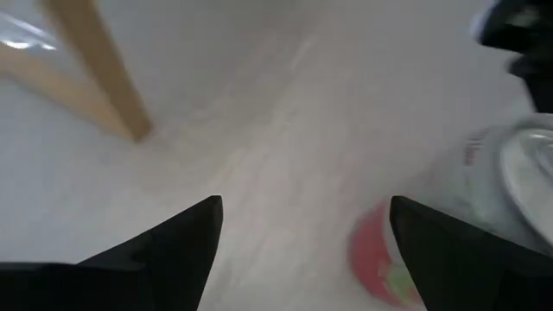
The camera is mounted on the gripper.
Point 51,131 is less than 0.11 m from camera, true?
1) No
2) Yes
1
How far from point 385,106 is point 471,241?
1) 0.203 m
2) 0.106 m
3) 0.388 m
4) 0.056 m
1
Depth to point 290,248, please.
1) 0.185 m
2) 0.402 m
1
